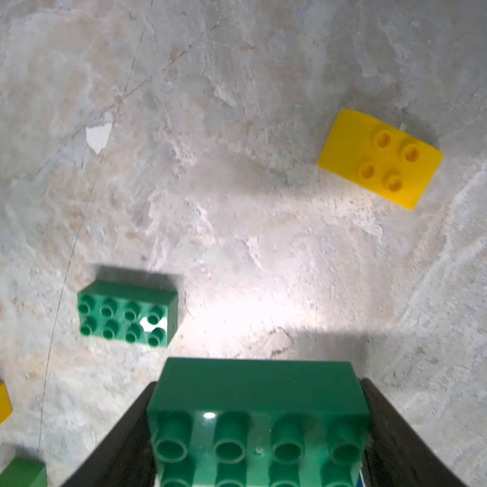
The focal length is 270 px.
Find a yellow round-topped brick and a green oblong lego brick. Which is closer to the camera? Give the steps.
Yellow round-topped brick: at (380, 158), depth ≈ 14.6 cm
Green oblong lego brick: at (258, 421), depth ≈ 7.7 cm
Depths: 7.7 < 14.6
Closer to the camera: green oblong lego brick
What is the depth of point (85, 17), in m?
0.16
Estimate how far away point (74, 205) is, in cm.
19.0
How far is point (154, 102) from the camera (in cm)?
16.7
